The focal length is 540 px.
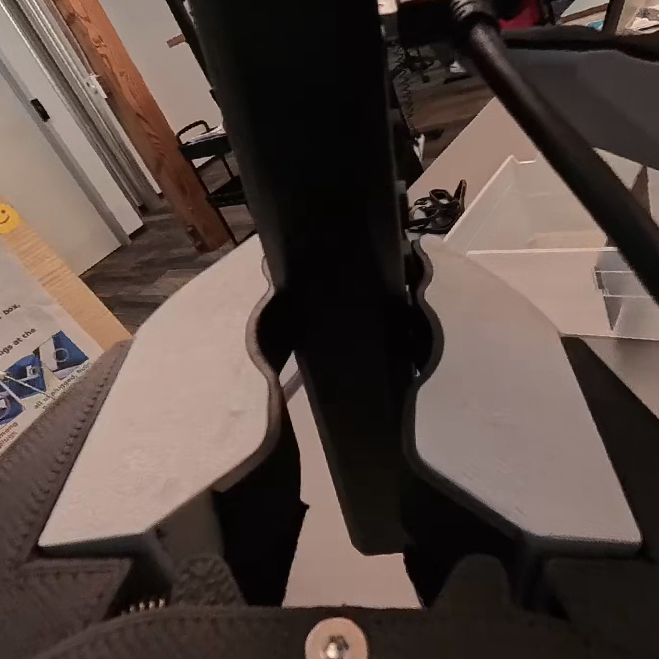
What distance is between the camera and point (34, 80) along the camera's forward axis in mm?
3656

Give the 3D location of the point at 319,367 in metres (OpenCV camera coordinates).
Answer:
(-0.002, 0.007, 0.108)

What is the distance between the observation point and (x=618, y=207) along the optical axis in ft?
0.21

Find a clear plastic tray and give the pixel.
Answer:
(581, 260)

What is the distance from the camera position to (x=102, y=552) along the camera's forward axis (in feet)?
0.22

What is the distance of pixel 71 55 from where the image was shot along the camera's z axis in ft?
13.45

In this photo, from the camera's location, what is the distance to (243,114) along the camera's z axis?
0.246ft

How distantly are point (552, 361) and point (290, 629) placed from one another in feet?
0.18

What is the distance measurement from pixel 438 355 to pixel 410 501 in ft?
0.08

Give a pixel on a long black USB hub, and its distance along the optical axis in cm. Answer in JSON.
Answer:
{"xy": [282, 65], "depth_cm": 7.0}

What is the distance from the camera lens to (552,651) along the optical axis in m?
0.05

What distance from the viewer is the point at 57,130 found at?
378.9 centimetres

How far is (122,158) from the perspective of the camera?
4666 millimetres

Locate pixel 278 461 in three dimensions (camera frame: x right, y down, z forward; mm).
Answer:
(-7, 17, 76)
